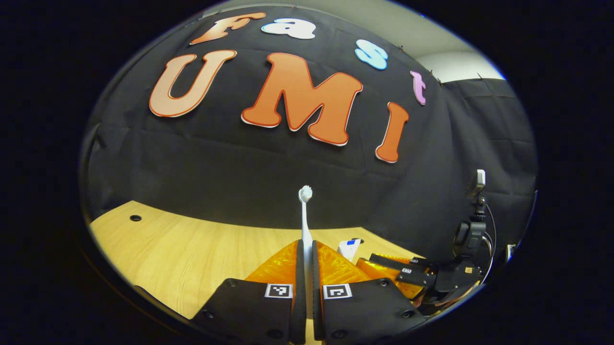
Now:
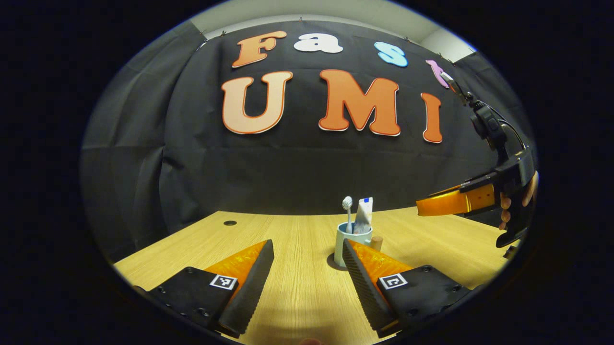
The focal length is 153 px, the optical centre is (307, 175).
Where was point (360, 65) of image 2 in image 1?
[325, 56]
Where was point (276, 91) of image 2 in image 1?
[209, 71]
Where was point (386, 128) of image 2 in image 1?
[330, 134]
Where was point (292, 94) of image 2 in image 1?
[226, 76]
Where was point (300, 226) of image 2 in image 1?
[202, 235]
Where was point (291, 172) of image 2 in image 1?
[199, 171]
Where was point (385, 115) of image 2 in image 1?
[333, 117]
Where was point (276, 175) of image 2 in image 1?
[183, 172]
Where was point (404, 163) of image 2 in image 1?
[341, 178]
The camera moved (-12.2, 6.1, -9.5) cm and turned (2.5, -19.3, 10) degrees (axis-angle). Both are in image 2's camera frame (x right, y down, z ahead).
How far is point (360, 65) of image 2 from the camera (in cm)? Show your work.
Same point in image 1: (325, 56)
Lens distortion: too large to triangulate
Depth ≈ 47.0 cm
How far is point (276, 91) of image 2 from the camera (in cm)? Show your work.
Same point in image 1: (209, 71)
Lens distortion: too large to triangulate
Depth ≈ 49.1 cm
